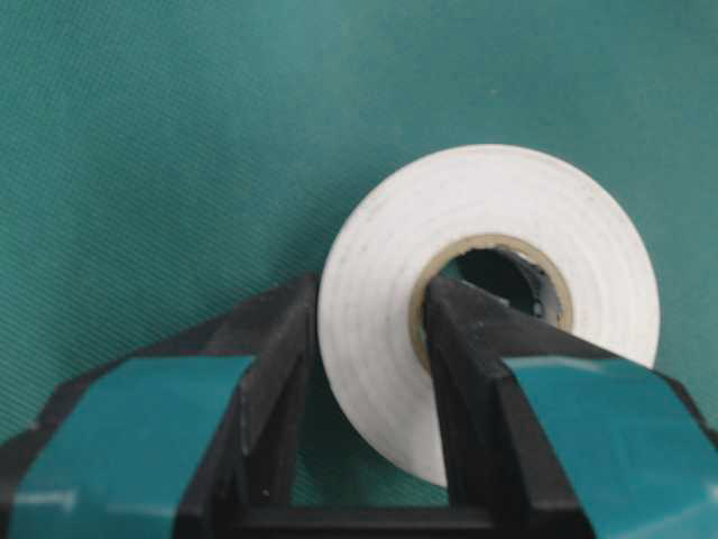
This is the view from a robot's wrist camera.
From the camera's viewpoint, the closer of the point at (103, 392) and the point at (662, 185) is the point at (103, 392).
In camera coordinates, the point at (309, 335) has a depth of 5.9 in.
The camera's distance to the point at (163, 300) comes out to 6.7 in.
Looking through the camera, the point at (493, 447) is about 3.5 in away.
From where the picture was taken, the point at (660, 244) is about 7.1 in away.
